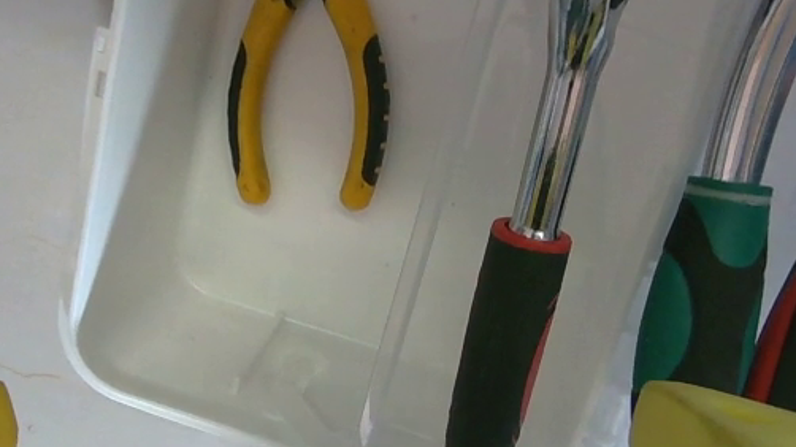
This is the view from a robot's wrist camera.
Suppose a robot must pull the red-and-black handle at (795, 332), not push it, so it lines up with the image centre. Which side of the red-and-black handle at (795, 332) should the gripper hold, right or left? Answer: left
Suppose the picture were reflected as in a mirror. Where would the gripper sit relative to the green grip at (722, 254), right or left? Answer: right
If the items were numbered upward starting from the bottom of the picture, which of the red-and-black handle at (795, 332) or the green grip at (722, 254) gets the smaller number? Answer: the red-and-black handle
